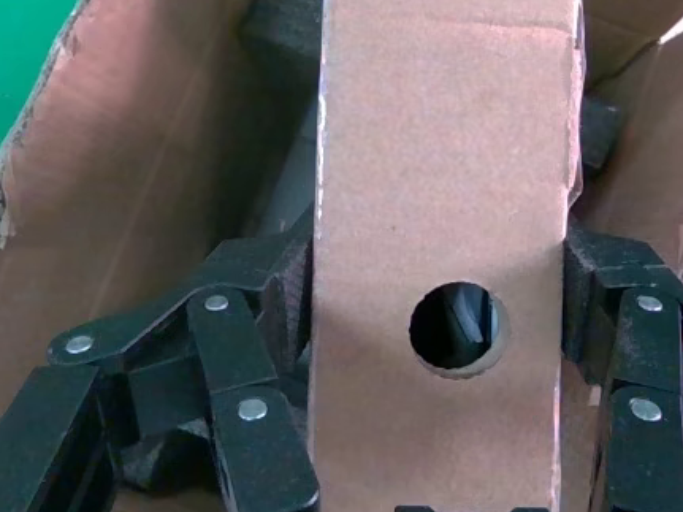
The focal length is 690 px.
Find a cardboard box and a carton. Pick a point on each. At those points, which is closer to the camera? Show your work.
Cardboard box: pixel (449, 124), depth ≈ 13.6 cm
Carton: pixel (141, 124), depth ≈ 38.7 cm
Comparison: 13.6 < 38.7
Answer: cardboard box
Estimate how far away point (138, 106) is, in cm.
37.6
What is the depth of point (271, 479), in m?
0.078
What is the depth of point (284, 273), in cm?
12.6
